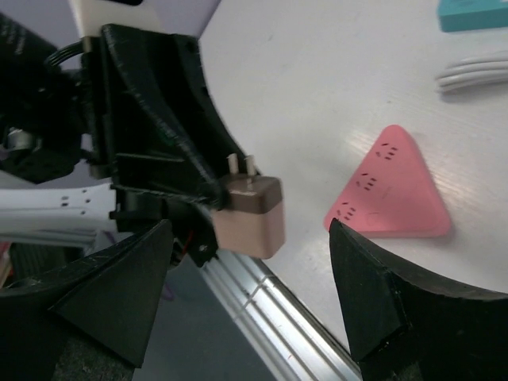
Query: Putting the teal power strip into the spot the plug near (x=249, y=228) currently occupies means moving it which way in the image, left or right?
Result: Left
Query: In 'from the camera, the teal power strip is on the ___ of the plug', which option is incorrect, right or left?
Result: Left
Query: Reading the photo as a north-up map, which of the plug or the teal power strip would you reach first when walking in from its southern edge?
Result: The plug
Query: Moving your eyes downward from the top of the picture, which do you hit first: the plug or the teal power strip?
Result: The teal power strip
